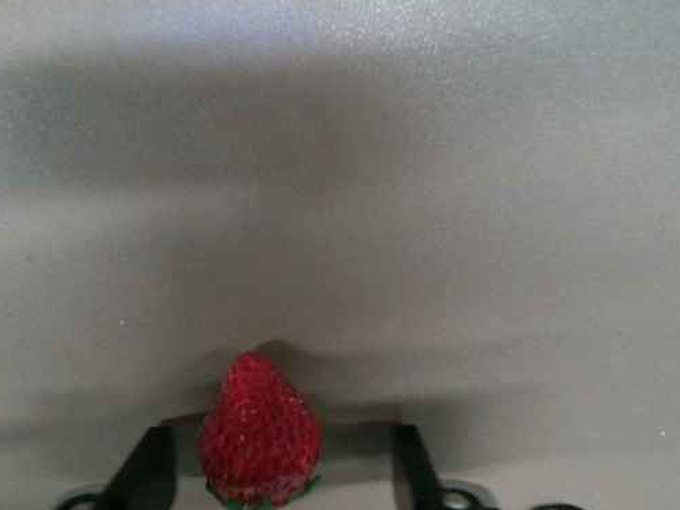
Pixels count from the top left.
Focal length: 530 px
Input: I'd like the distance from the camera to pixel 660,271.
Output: 13.9 centimeters
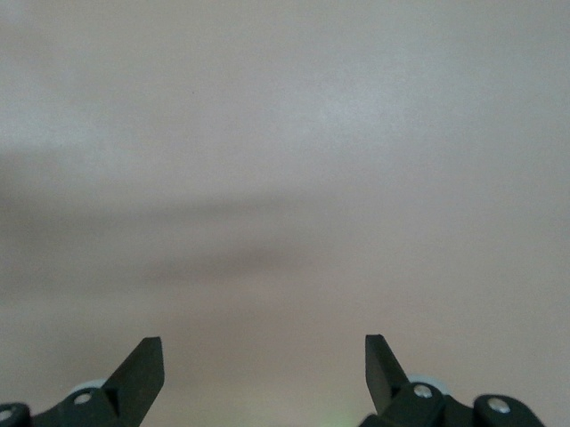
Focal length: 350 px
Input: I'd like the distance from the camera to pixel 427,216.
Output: 58.9 centimeters
